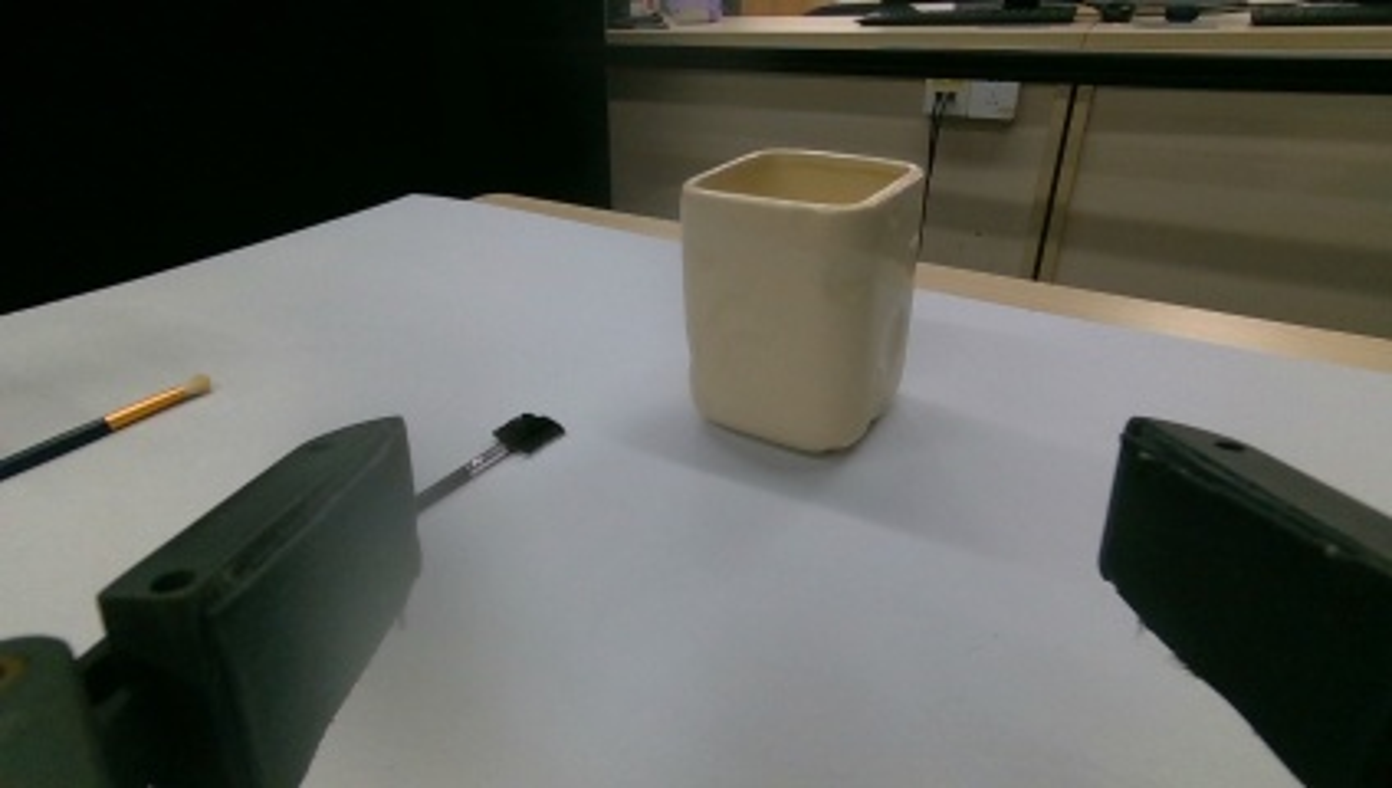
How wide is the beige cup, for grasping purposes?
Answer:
Somewhere near 10.0 centimetres.
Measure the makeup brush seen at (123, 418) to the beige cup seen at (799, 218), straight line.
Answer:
Around 34.3 centimetres.
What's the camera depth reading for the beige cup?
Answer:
25.4 centimetres.
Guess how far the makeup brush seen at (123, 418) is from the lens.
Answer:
About 35.1 centimetres.
